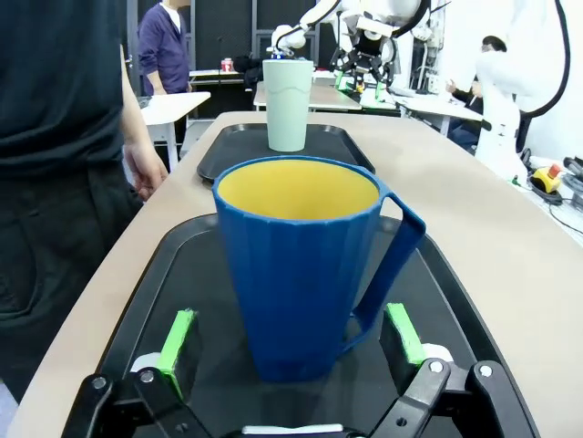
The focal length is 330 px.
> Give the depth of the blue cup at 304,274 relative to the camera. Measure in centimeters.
That's 13.0 centimeters.
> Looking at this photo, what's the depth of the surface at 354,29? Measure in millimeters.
Around 656 millimeters.
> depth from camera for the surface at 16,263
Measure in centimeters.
Somewhere near 23.8 centimeters.
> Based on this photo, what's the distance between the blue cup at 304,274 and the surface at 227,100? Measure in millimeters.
My estimate is 4581 millimeters.
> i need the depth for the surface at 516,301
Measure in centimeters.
It's about 24.4 centimeters away.
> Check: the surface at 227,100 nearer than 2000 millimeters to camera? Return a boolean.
false
